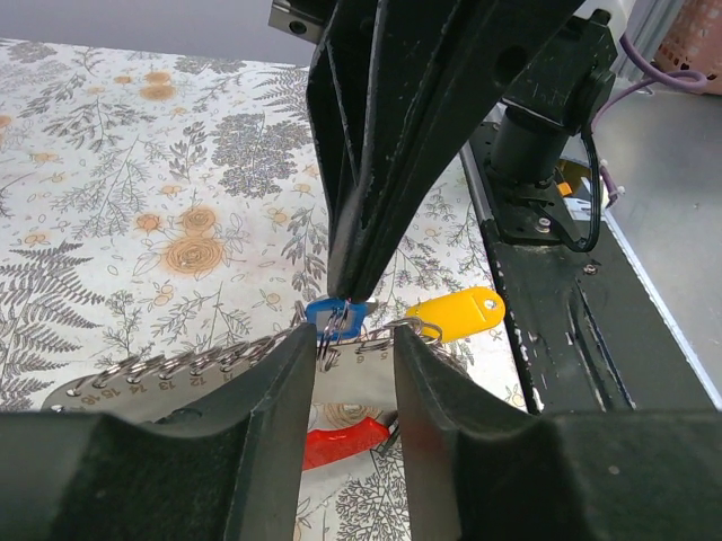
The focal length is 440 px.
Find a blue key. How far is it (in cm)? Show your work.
Pixel: (324, 310)
Endpoints: (307, 319), (363, 319)
Apparent size = 363 - 307 = 56 px
Real size ~ 1.9 cm
Distance from the camera = focal length * real size / apparent size = 440 * 1.9 / 56 = 14.9 cm
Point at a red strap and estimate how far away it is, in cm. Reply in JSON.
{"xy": [327, 445], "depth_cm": 20.7}
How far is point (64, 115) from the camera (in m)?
0.453
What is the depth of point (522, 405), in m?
0.273
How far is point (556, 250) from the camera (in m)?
0.371
